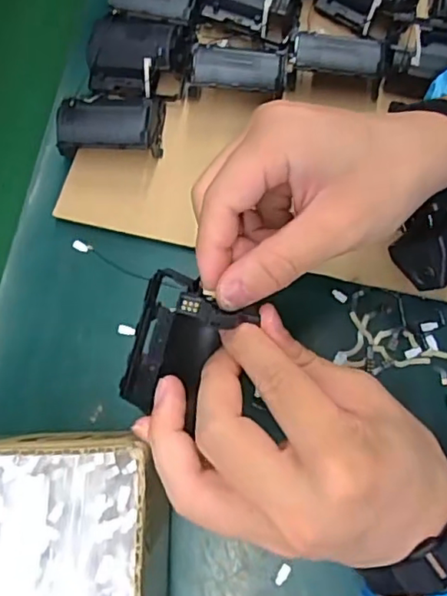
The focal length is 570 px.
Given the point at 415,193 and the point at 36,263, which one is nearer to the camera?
the point at 415,193

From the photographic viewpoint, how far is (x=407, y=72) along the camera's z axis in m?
0.38

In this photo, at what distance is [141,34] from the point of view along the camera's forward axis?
1.263 ft

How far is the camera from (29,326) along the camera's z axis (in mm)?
397

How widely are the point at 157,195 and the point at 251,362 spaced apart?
0.19 meters

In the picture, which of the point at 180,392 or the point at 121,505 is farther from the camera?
the point at 121,505

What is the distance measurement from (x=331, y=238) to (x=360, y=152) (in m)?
0.04

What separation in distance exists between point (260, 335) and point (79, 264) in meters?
0.18

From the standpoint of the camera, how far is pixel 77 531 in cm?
31.8

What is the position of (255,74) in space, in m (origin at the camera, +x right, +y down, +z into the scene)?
(0.022, -0.155, 0.377)

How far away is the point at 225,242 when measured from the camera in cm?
26.1

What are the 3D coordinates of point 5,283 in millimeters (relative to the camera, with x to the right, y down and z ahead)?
(-148, -12, 403)

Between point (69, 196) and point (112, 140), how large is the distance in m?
0.05

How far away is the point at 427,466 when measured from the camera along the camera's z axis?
25.7 centimetres

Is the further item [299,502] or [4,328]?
[4,328]

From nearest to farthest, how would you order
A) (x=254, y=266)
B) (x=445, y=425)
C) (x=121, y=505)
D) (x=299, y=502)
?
(x=299, y=502), (x=254, y=266), (x=121, y=505), (x=445, y=425)

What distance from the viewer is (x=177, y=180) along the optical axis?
40.2 cm

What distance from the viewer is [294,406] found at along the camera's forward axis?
0.792 ft

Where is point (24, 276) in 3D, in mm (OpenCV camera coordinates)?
(-136, -16, 403)

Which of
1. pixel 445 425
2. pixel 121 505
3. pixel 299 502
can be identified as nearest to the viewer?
pixel 299 502

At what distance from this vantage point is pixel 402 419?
26.5 centimetres

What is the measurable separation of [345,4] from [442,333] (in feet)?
0.83

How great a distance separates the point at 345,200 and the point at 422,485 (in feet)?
0.41
